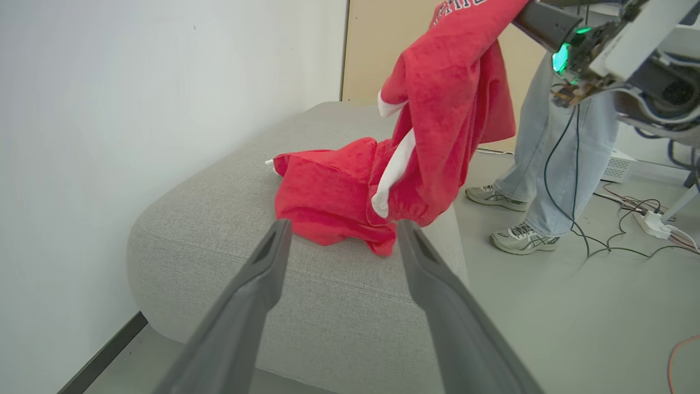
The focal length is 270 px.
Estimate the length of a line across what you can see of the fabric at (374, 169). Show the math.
Physical span ~ 29.2 cm
Edge pixels: (303, 236), (500, 53)
Span in pixels = sqrt((500 - 303)**2 + (236 - 53)**2) = 269 px
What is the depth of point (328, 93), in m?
1.420
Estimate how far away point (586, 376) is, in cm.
56.7
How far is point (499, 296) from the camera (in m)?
0.747
